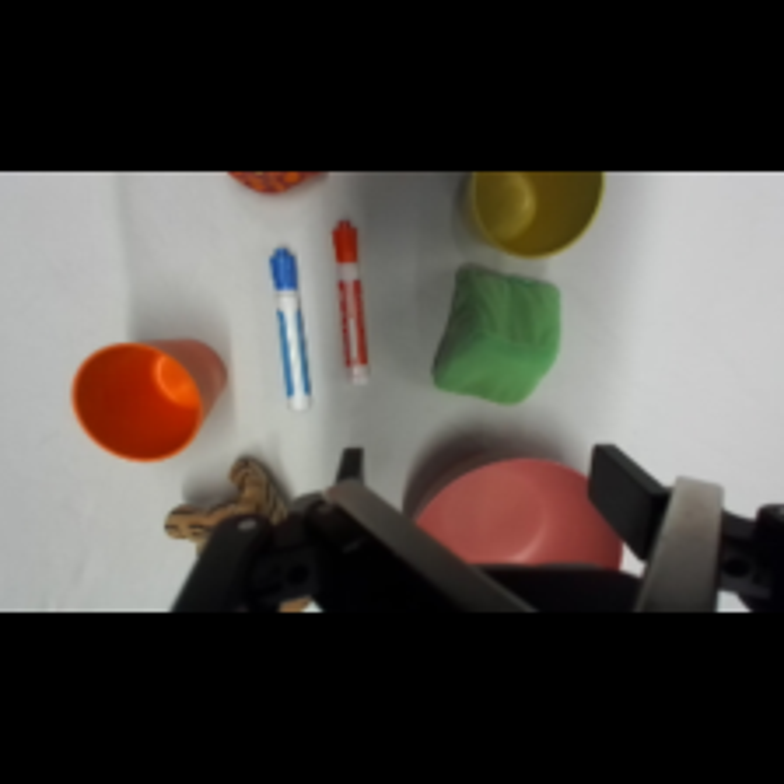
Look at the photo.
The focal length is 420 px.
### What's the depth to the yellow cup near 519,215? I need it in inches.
12.6 inches

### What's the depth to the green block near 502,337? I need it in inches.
11.9 inches

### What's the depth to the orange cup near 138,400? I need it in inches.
12.2 inches

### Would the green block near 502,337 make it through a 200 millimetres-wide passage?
yes

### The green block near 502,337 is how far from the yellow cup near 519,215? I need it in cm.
9.9 centimetres

